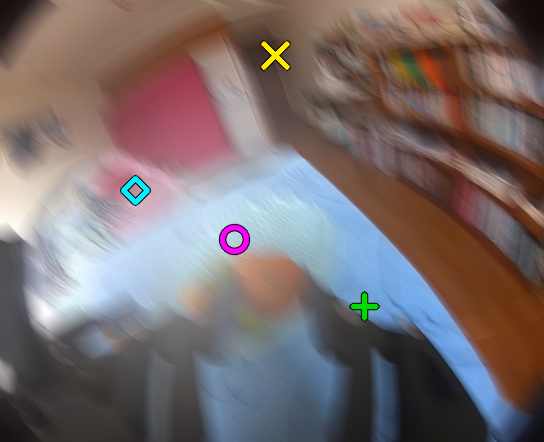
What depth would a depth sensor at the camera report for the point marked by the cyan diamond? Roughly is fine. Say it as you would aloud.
One thousand five hundred sixty millimetres
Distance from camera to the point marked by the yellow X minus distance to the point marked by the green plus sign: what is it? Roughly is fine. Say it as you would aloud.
Three thousand eight hundred sixty-seven millimetres
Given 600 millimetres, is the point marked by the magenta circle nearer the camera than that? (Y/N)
Y
